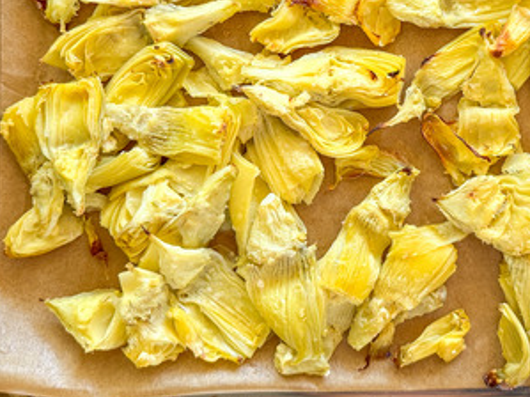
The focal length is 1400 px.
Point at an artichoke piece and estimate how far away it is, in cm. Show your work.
Position in the image: (286, 288)
Opposite edges: (265, 197), (307, 373)
Span in pixels = √((307 - 265)² + (373 - 197)²) = 181 px
Real span ≈ 6.1 cm
Depth = focal length · real span / span in pixels = 1400 · 6.1 / 181 = 47.2 cm
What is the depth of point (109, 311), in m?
0.474
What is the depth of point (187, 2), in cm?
48.2
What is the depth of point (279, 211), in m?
0.472
